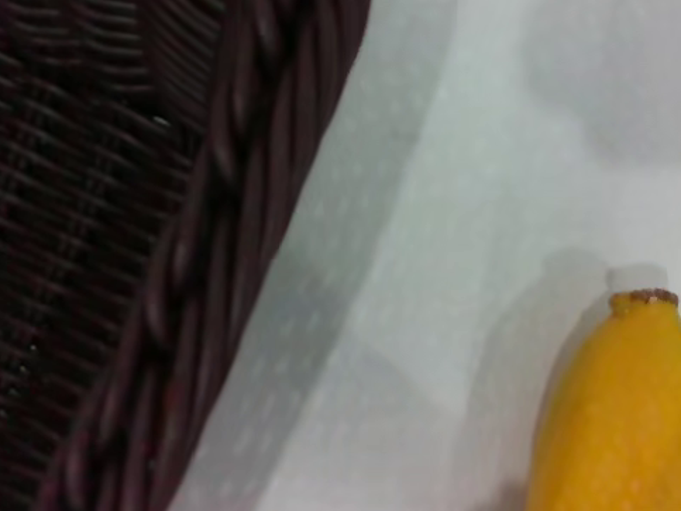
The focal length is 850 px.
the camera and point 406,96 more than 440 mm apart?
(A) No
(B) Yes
(A) No
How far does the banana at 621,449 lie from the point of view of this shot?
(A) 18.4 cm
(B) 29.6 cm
(A) 18.4 cm
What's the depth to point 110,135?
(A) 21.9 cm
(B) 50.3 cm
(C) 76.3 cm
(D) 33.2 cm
(A) 21.9 cm
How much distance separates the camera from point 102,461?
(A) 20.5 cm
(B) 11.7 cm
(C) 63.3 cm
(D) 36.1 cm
(B) 11.7 cm
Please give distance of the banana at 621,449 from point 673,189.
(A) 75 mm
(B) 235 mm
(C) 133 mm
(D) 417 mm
(A) 75 mm
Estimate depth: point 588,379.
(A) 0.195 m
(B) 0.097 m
(A) 0.195 m
